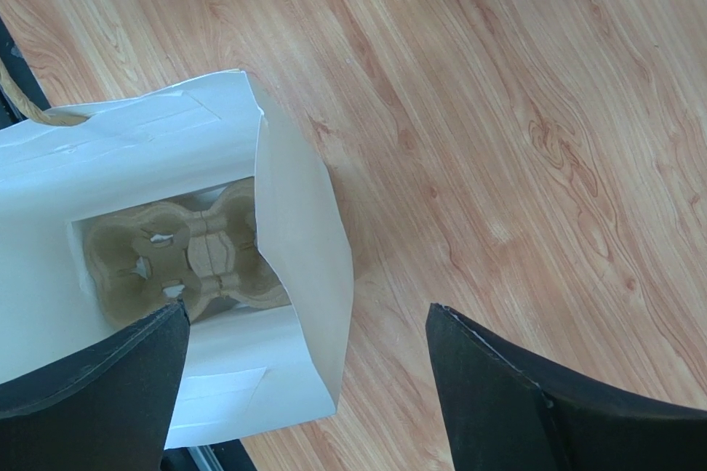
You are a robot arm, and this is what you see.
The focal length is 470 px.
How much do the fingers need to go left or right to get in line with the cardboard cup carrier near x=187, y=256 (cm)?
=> left: 10.5
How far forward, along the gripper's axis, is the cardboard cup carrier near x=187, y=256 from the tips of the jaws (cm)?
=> 18.1
